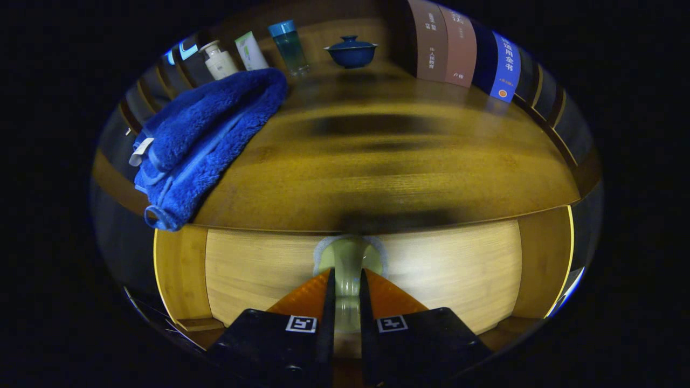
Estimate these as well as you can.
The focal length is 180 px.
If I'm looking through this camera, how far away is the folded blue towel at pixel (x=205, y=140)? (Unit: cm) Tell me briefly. Estimated at 9.3cm.
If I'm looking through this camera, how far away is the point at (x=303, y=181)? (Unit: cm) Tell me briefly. Estimated at 9.9cm.
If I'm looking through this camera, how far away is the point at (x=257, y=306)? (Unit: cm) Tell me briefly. Estimated at 17.0cm.
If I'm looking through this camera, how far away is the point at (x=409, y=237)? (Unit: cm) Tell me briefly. Estimated at 18.8cm.
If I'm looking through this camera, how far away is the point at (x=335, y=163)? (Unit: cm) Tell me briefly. Estimated at 10.2cm.
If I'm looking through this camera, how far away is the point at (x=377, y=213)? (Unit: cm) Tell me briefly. Estimated at 8.5cm.
